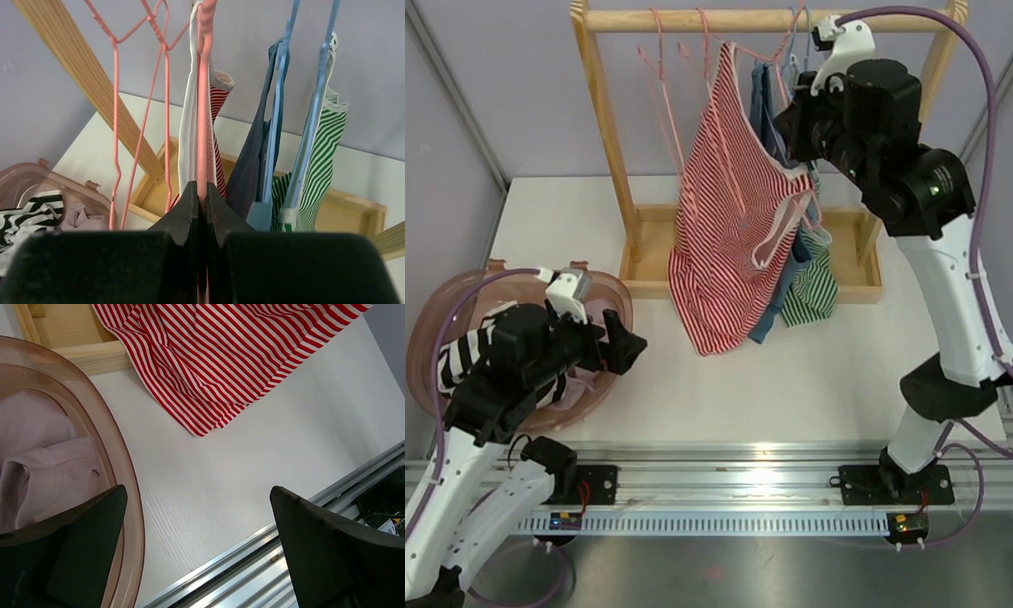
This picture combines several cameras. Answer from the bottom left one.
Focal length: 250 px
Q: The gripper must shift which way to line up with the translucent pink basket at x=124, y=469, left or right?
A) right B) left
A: B
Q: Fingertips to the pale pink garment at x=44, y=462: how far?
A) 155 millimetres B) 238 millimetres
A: A
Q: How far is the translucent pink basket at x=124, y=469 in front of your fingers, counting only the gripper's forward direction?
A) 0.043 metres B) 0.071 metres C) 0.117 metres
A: B
